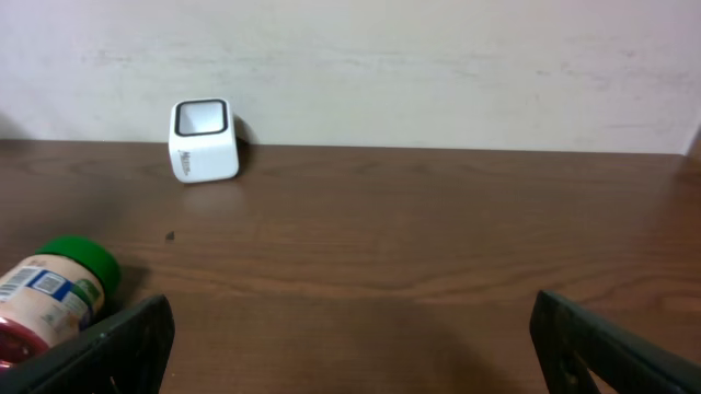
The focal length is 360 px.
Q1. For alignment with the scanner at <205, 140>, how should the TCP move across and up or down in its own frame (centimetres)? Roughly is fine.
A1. 19 cm left, 6 cm down.

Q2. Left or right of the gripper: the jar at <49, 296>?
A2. Left.

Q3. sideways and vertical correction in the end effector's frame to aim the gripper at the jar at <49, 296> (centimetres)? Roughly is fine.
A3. 20 cm left, 9 cm down.

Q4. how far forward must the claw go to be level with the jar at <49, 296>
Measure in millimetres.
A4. 116 mm.

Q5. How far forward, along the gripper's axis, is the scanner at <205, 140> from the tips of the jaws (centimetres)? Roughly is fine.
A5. 39 cm.

